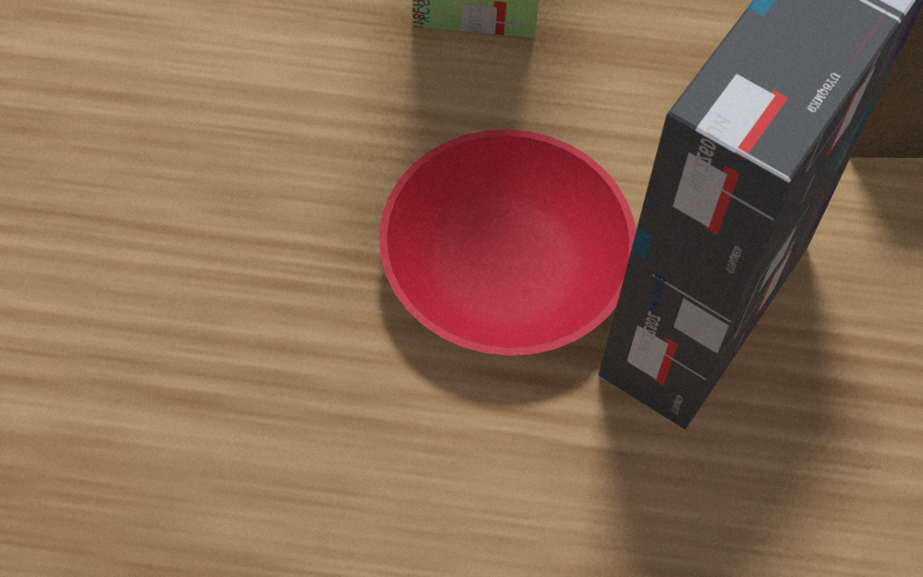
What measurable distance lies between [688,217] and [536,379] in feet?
0.46

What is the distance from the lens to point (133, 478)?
1.821 ft

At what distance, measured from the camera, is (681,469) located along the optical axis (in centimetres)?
56.2

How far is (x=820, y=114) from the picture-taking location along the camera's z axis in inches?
16.57

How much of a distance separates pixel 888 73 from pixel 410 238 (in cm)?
19.1

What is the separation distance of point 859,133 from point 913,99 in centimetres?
7.8

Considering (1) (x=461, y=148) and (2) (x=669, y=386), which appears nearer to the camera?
(2) (x=669, y=386)

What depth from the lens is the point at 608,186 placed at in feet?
1.94

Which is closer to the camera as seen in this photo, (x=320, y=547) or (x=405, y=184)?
(x=320, y=547)

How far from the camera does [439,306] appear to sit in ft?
1.91

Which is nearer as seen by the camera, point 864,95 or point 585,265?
point 864,95

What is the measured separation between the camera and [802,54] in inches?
16.93

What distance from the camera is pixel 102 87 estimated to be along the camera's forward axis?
0.63 meters

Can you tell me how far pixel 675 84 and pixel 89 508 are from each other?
29.3cm

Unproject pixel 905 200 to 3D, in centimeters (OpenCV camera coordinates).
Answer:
(18.0, -3.6, 61.8)

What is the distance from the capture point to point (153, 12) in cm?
65.1

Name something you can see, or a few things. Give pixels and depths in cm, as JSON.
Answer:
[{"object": "box", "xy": [744, 187], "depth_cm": 42.5}]

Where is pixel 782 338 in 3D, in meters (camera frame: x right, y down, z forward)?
(0.124, 0.019, 0.588)
